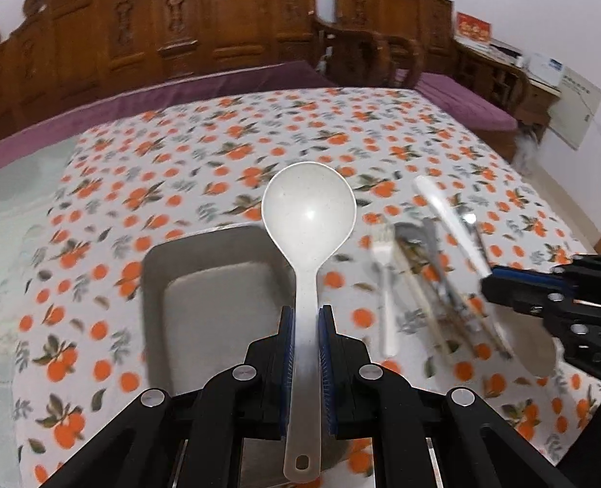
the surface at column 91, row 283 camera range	10.7 inches
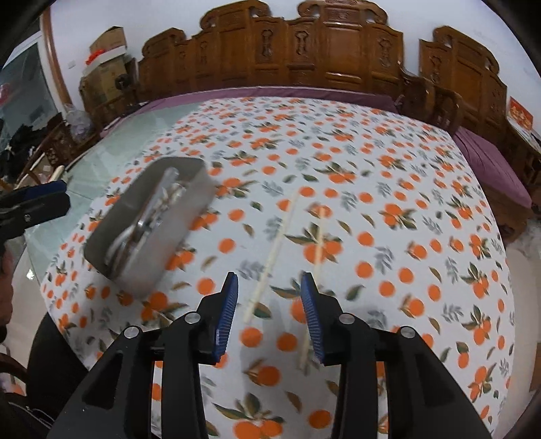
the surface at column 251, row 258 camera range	9.4 inches
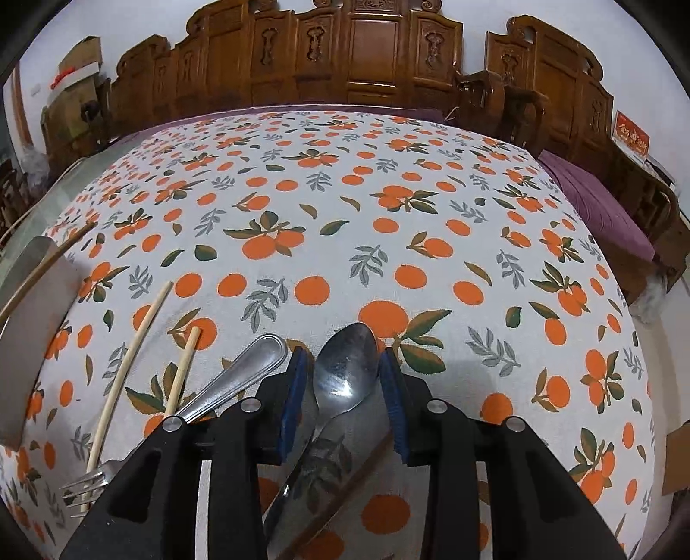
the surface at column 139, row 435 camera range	3.8 inches
